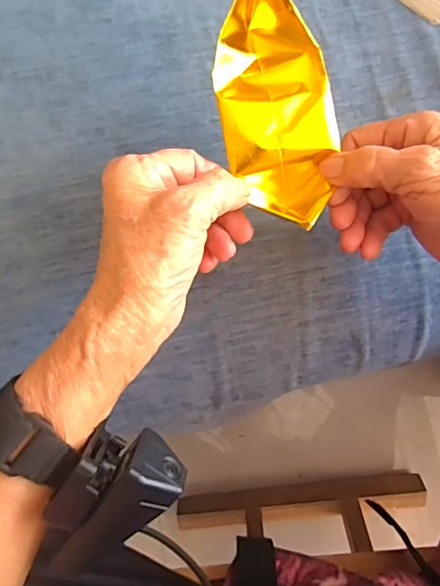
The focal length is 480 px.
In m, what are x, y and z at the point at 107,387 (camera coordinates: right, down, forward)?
(-0.055, 0.046, 0.241)

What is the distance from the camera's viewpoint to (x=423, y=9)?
36.8cm

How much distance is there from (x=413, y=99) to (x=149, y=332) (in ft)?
0.918

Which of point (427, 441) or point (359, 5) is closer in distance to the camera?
point (359, 5)

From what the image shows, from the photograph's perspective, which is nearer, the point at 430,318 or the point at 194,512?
the point at 430,318

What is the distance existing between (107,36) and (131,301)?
265 mm

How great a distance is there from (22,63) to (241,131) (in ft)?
0.724

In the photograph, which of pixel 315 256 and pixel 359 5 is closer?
pixel 315 256

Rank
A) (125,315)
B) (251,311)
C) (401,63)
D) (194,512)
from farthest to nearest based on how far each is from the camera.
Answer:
(194,512) → (401,63) → (251,311) → (125,315)

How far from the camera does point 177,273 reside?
0.234 metres

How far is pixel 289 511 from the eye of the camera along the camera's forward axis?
667mm

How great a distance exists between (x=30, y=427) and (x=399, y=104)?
1.098ft

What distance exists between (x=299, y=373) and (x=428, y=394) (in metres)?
0.445

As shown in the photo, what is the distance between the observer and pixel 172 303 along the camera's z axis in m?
0.241

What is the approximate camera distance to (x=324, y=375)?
0.349m

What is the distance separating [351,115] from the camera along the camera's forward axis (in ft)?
1.181

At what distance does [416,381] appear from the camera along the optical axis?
2.293ft

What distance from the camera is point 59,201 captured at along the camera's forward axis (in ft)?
1.143

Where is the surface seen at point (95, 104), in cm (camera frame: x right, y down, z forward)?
(-9.7, -14.9, 36.5)

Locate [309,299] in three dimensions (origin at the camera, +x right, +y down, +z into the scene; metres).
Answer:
(0.062, 0.003, 0.327)

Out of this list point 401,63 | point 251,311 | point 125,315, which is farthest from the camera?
point 401,63

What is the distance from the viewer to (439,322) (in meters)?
0.335

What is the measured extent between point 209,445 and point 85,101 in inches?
19.62
